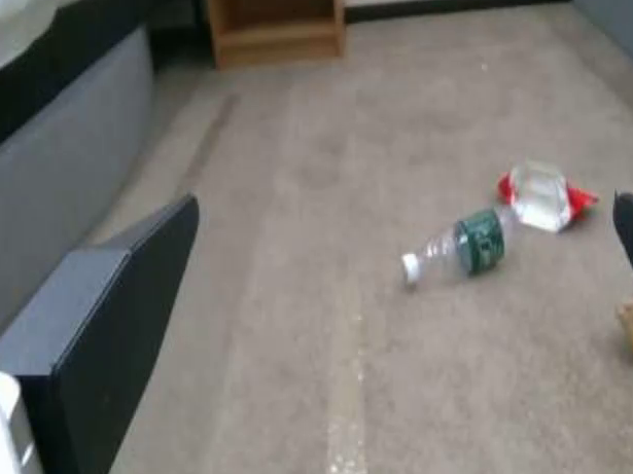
Between the green label at column 461, row 247 and the point at column 561, row 3, the one that comes first in depth is the green label at column 461, row 247.
The camera's distance to the point at column 376, row 30 comes out to 67.9 in.
The estimated depth of the red-and-white packet at column 546, row 197 from the camera is 30.8 in.
Between the point at column 499, row 167 and the point at column 411, row 293, the greater distance from the camera belongs to the point at column 499, row 167.
From where the picture was taken, the point at column 276, row 184 is about 40.0 in away.
As the crow flies, the green label at column 461, row 247 to the red-and-white packet at column 546, row 197 is 7.3 in.
